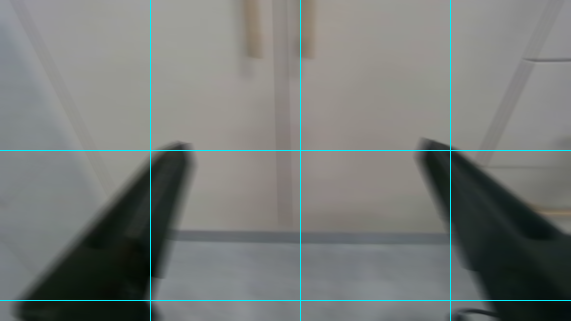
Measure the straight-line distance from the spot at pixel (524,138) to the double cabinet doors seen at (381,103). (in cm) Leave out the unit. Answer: 29.5
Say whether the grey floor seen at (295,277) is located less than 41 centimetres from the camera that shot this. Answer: no
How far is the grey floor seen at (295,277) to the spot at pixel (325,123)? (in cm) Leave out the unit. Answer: 45.8
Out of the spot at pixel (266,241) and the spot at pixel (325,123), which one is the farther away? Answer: spot at pixel (266,241)
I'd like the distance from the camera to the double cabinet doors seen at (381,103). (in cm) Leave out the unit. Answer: 56.6
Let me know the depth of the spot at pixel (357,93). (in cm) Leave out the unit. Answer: 55.5
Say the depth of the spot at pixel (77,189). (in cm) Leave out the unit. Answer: 67.0
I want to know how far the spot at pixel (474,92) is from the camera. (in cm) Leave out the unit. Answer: 54.8
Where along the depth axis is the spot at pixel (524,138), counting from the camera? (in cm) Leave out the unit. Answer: 60.0
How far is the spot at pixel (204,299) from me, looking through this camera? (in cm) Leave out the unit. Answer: 79.6
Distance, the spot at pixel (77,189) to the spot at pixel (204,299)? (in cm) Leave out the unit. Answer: 40.1
